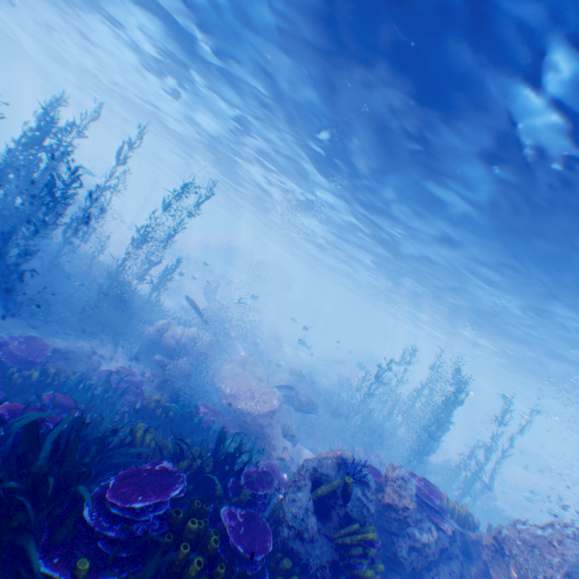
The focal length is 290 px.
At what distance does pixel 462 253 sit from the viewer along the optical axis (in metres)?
15.4

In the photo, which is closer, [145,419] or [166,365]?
[145,419]

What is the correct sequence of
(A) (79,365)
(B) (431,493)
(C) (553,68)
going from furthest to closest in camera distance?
1. (A) (79,365)
2. (B) (431,493)
3. (C) (553,68)

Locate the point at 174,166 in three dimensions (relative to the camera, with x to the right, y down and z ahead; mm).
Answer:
(-16336, -17489, 41000)

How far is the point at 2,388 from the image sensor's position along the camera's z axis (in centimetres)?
647

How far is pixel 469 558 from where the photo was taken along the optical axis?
27.2 feet

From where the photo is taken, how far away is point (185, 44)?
13070 mm

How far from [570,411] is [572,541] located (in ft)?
125

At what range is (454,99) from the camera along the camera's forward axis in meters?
8.00

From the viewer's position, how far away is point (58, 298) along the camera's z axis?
1178 cm

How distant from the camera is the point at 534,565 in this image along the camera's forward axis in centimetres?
680

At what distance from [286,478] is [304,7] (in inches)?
526

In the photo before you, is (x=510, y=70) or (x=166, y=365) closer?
(x=510, y=70)

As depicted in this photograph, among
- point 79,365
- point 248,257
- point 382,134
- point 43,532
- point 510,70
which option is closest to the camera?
point 43,532

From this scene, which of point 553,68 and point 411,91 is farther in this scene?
point 411,91

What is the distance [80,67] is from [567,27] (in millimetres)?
34071

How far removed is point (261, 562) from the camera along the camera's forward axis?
4434 mm

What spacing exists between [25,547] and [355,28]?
1195 cm

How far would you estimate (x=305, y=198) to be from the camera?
2184cm

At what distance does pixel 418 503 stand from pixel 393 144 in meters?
11.7

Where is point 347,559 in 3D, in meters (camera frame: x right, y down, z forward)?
(0.97, 4.47, 4.79)

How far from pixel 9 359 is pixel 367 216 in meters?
17.5

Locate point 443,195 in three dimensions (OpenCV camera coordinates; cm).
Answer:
(639, -388, 1200)
